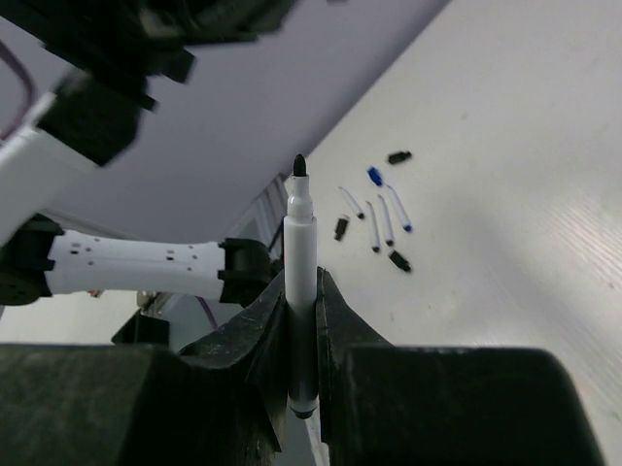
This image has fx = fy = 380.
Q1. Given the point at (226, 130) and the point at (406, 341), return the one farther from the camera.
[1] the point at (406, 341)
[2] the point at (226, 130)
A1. [2] the point at (226, 130)

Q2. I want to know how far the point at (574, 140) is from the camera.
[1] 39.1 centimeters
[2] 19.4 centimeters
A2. [1] 39.1 centimeters

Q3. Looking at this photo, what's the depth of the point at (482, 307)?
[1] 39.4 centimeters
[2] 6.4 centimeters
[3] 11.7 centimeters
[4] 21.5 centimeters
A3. [1] 39.4 centimeters

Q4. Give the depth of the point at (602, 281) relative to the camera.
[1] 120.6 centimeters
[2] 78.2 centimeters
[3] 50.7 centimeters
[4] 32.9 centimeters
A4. [4] 32.9 centimeters

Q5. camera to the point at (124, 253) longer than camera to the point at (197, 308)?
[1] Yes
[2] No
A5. [2] No

